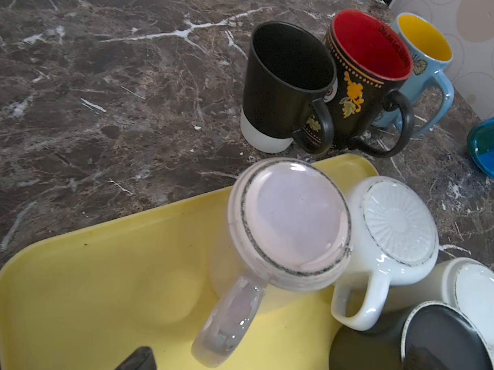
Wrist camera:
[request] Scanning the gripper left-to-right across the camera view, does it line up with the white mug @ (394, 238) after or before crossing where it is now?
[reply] after
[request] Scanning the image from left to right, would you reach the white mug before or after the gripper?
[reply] after
